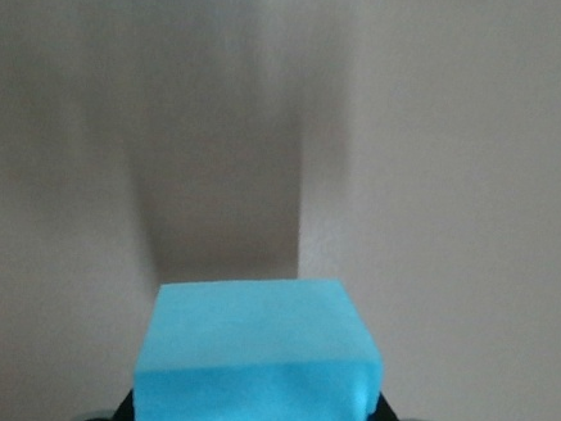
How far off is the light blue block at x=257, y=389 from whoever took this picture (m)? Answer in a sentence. From where the picture was taken, the light blue block at x=257, y=389 is about 0.12 metres away.
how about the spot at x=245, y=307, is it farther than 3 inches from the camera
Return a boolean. True
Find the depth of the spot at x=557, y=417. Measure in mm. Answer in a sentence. From the lens, the spot at x=557, y=417 is about 271 millimetres away.
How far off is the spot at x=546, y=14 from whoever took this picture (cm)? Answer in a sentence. In camera coordinates, the spot at x=546, y=14 has a depth of 21 centimetres.
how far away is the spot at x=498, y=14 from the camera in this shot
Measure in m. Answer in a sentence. The distance from the camera to the spot at x=498, y=14 is 0.21 metres.
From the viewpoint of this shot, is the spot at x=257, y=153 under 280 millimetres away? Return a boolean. True
